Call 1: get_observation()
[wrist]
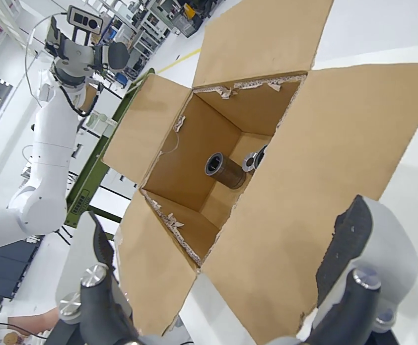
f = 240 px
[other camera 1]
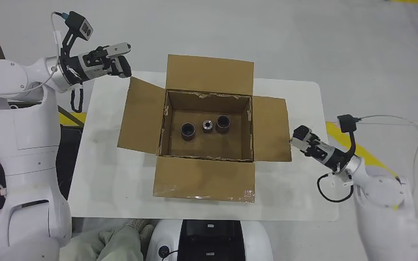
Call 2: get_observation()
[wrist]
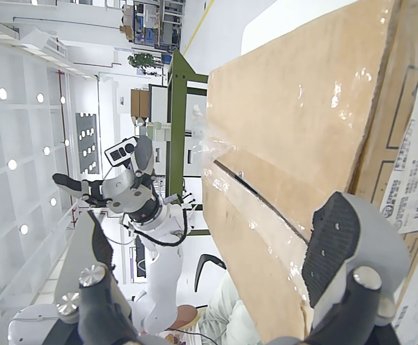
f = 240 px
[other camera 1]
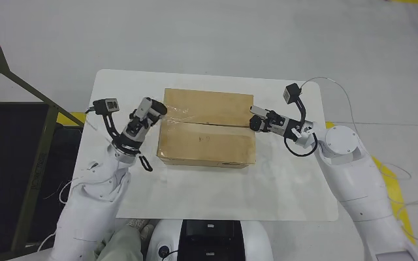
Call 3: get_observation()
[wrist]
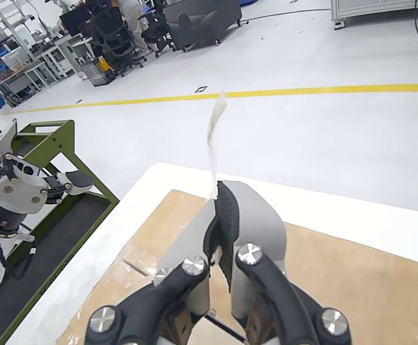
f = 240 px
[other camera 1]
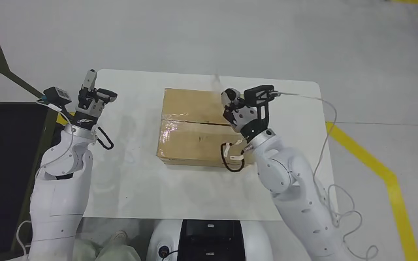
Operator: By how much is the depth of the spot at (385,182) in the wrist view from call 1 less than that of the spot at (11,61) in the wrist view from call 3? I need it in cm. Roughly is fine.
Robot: 472
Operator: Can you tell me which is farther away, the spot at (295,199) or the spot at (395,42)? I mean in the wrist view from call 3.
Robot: spot at (395,42)
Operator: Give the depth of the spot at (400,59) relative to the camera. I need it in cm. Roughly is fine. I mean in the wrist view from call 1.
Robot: 34
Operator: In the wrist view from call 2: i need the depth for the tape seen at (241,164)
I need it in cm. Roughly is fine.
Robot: 23
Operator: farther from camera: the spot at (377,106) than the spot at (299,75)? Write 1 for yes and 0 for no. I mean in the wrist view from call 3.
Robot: 0
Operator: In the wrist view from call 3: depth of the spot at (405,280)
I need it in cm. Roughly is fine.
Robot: 16
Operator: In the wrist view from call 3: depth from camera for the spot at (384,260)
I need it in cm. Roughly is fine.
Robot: 18
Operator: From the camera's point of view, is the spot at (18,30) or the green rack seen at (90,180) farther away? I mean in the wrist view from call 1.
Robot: spot at (18,30)
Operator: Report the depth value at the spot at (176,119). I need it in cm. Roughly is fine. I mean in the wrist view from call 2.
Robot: 92
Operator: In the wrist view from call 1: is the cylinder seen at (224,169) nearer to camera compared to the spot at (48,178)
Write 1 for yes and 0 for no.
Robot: 1
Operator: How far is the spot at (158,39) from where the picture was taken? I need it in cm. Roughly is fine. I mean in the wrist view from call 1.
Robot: 552
